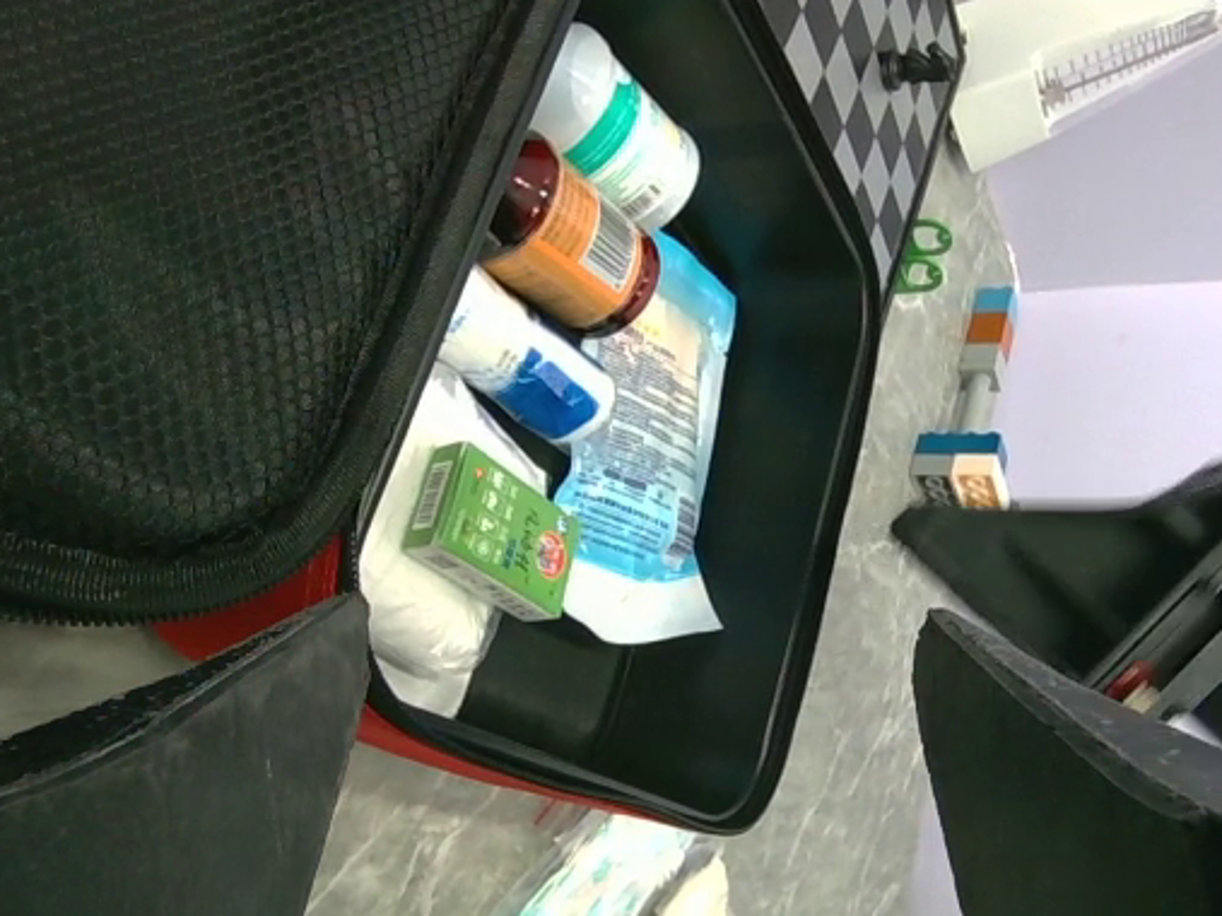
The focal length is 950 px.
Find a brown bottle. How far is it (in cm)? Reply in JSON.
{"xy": [574, 259], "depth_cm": 30.0}
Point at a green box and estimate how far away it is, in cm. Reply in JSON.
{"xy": [483, 529], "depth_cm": 28.2}
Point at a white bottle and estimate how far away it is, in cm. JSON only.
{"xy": [512, 360], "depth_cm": 29.5}
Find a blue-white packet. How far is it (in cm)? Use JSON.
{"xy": [635, 488], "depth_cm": 37.2}
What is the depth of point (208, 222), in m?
0.16
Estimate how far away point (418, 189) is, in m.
0.19
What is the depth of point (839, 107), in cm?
52.7
